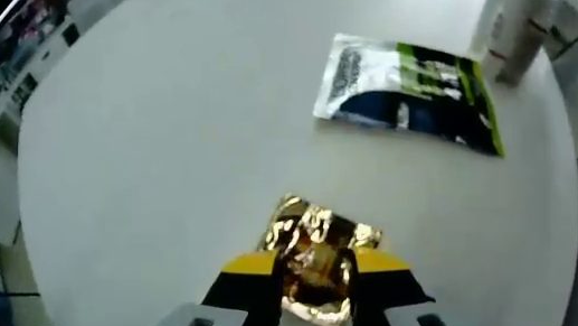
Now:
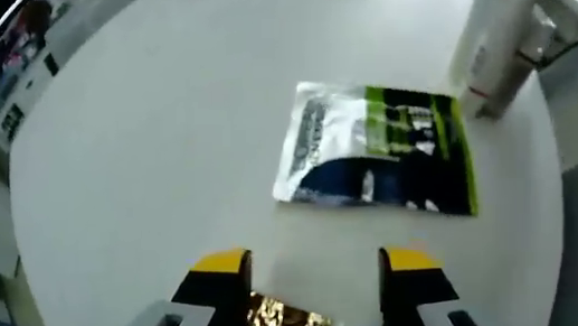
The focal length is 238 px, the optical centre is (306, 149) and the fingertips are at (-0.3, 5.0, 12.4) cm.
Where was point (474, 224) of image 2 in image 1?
[500, 165]
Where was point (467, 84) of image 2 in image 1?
[488, 48]
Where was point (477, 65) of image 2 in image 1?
[496, 30]
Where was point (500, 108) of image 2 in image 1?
[517, 75]
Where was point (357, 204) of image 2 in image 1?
[393, 130]
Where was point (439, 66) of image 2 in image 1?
[462, 39]
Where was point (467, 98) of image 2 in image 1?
[488, 61]
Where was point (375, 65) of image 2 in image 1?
[403, 31]
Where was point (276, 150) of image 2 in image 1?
[316, 81]
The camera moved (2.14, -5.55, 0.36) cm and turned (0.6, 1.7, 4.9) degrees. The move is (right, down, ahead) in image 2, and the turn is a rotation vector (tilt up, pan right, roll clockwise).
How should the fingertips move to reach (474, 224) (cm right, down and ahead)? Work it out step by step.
In image 1: (500, 165)
Lens distortion: too large to triangulate
Estimated depth ≈ 14.1 cm
Right of the camera ≈ 12.8 cm
Down from the camera ≈ 5.7 cm
Offset = (right, down, depth) − fingertips = (12.8, 5.7, 14.1) − (-0.3, 5.0, 12.4) = (13.1, 0.7, 1.7) cm
Between the fingers? no
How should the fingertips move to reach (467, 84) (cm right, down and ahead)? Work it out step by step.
In image 1: (488, 48)
Lens distortion: too large to triangulate
Estimated depth ≈ 17.2 cm
Right of the camera ≈ 14.5 cm
Down from the camera ≈ -5.8 cm
Offset = (right, down, depth) − fingertips = (14.5, -5.8, 17.2) − (-0.3, 5.0, 12.4) = (14.8, -10.8, 4.8) cm
Between the fingers? no
